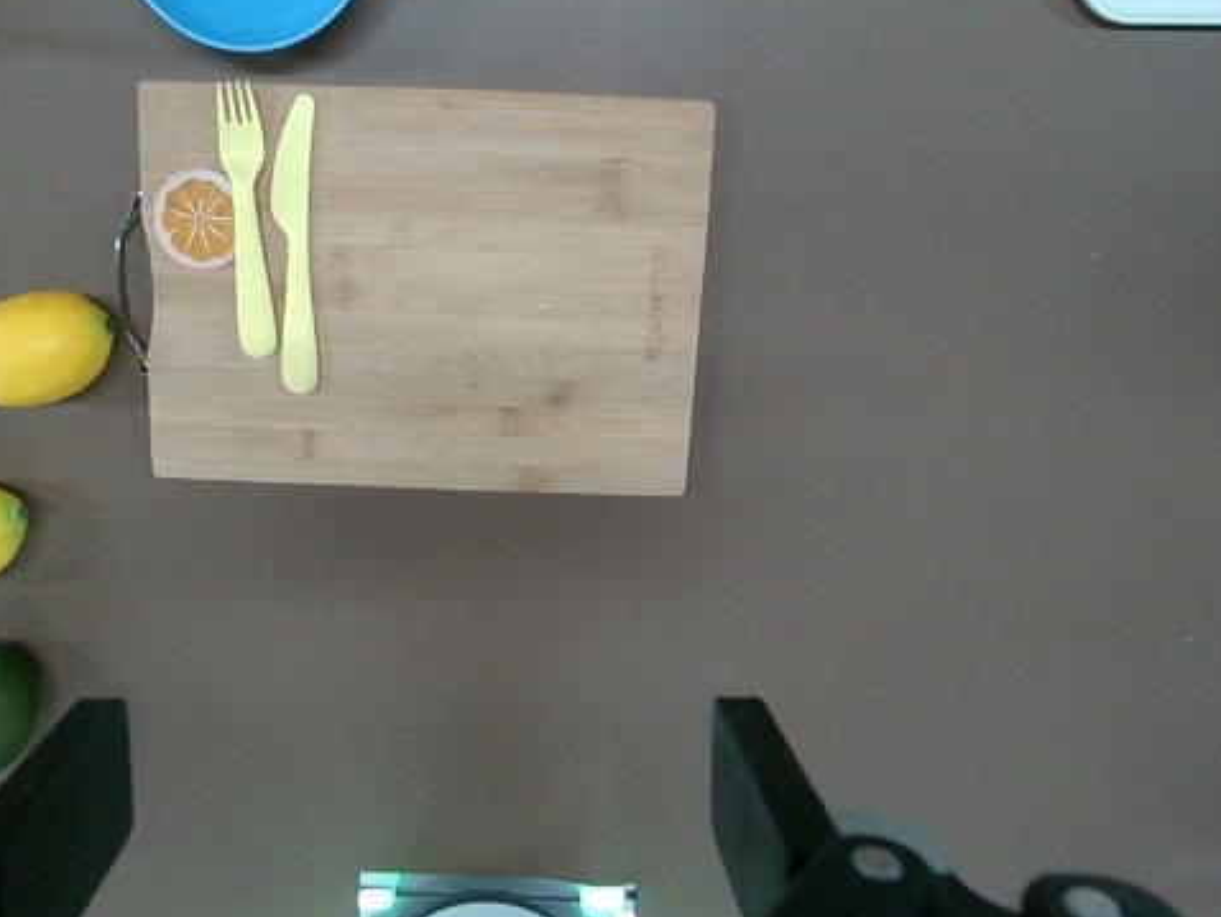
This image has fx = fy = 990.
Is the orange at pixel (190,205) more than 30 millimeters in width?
yes
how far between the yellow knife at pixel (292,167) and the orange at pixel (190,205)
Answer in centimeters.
6.4 centimeters
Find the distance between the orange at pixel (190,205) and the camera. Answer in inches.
22.6 inches
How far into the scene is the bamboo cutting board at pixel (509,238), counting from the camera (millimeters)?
579 millimeters
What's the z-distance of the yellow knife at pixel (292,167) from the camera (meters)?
0.568 meters
